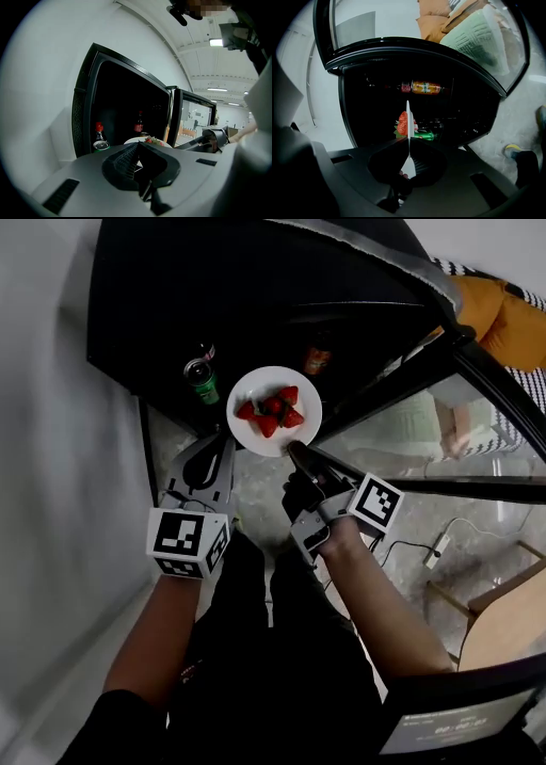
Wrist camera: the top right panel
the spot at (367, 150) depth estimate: 45 mm
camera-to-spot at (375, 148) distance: 51 mm
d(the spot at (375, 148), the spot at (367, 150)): 8 mm
